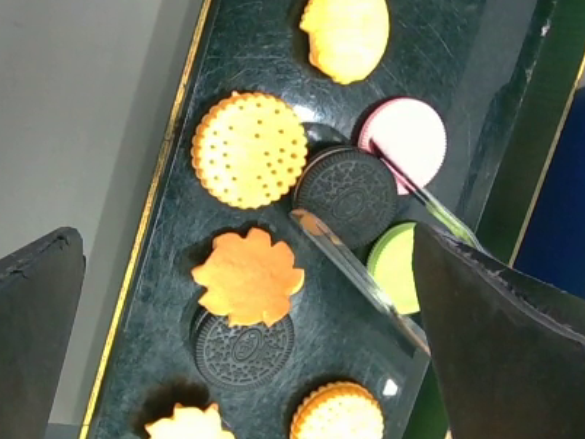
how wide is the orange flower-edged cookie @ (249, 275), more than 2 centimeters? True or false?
True.
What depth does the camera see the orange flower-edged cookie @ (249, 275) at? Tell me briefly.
Maybe 23.6 centimeters.
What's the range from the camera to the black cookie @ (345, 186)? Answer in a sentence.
I'd say 24.4 centimeters.
